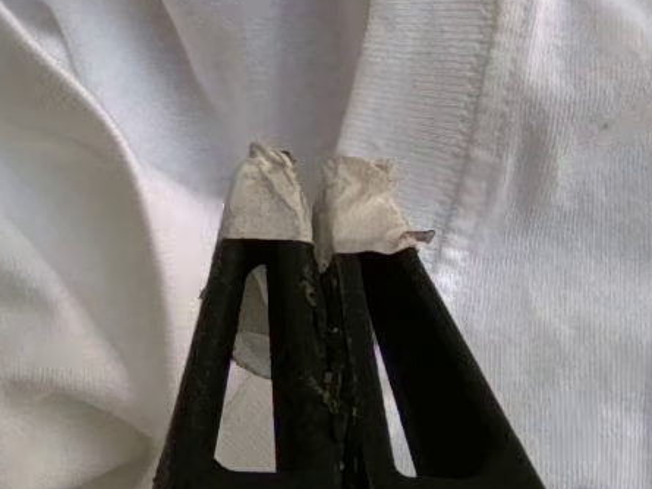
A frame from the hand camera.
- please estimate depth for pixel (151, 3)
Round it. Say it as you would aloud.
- six inches
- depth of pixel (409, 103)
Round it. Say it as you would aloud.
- six inches
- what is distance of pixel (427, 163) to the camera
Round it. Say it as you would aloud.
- six inches
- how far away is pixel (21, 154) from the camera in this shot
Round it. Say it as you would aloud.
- six inches
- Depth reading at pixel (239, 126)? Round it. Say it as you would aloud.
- six inches
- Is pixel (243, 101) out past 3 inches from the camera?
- yes
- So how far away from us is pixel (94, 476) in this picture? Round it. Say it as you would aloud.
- six inches
